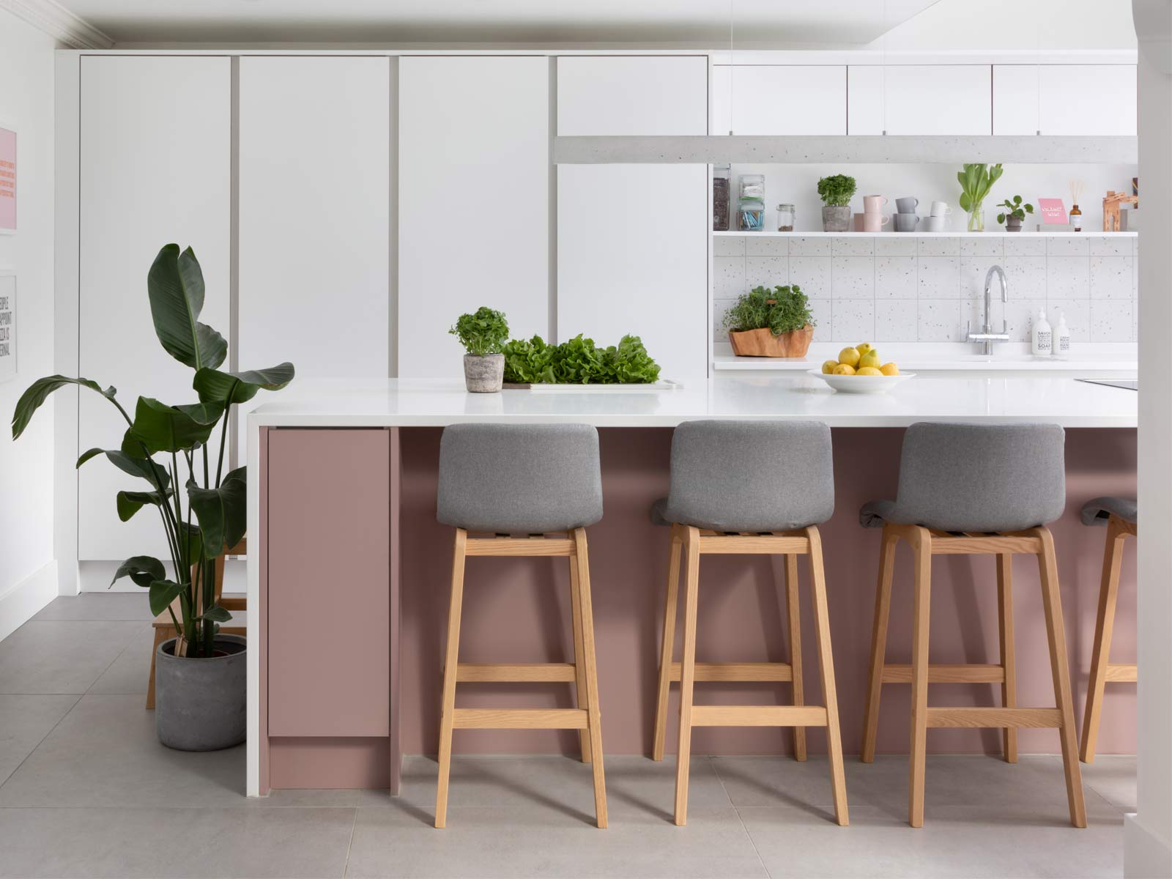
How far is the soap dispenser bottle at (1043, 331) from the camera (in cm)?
576.6
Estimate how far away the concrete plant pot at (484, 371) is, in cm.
353.7
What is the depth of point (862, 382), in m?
3.512
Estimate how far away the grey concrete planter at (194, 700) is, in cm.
323.2
